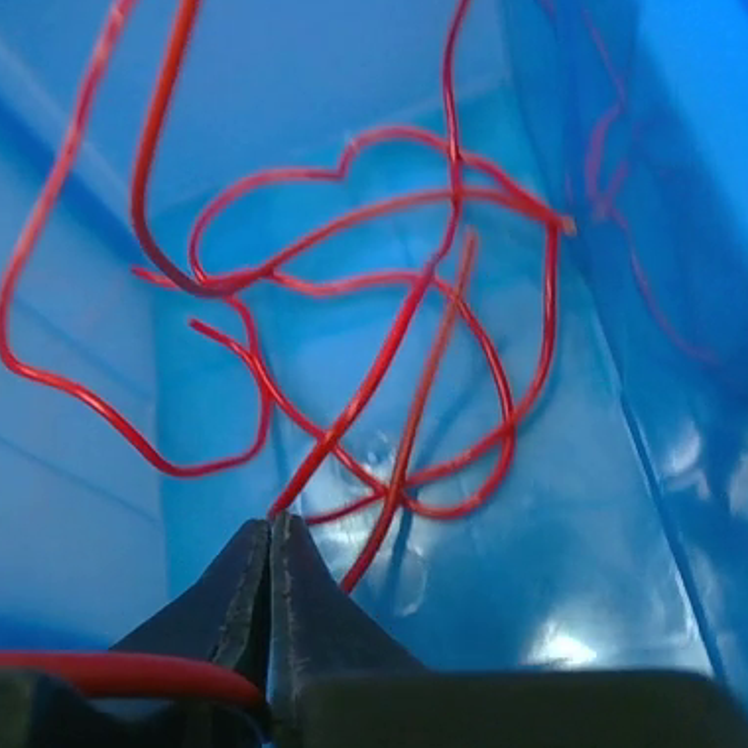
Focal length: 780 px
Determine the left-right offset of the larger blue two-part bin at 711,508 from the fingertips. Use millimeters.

72 millimeters to the right, roughly.

